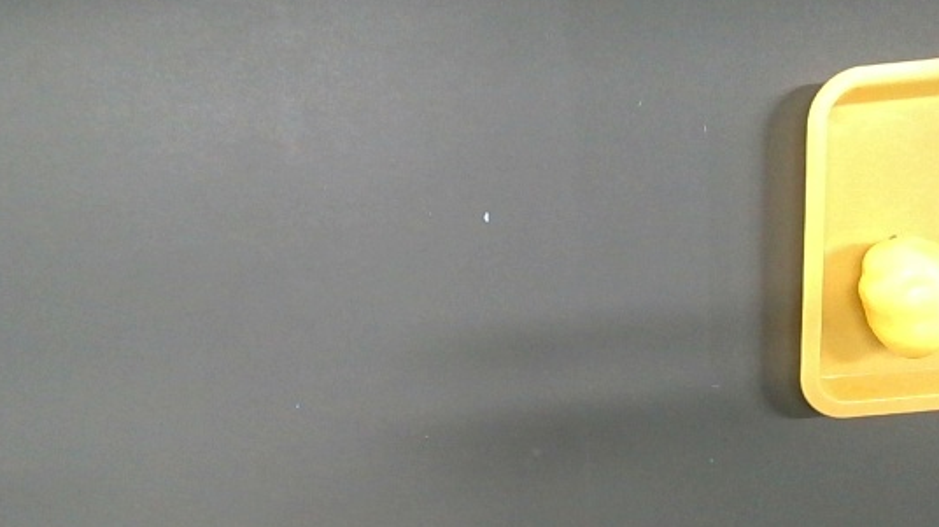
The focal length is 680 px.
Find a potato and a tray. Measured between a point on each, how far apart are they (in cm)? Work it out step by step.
Potato: pixel (908, 293), depth ~ 48.8 cm
Tray: pixel (855, 149), depth ~ 51.6 cm
Offset in the image plane ~ 11.4 cm
Depth offset = 51.6 - 48.8 = 2.8 cm
Total distance = sqrt(offset in the image plane**2 + depth offset**2) = sqrt(11.4**2 + 2.8**2) = 11.7 cm
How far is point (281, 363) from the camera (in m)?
0.56
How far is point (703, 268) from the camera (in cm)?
54.1
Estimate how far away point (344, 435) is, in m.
0.58
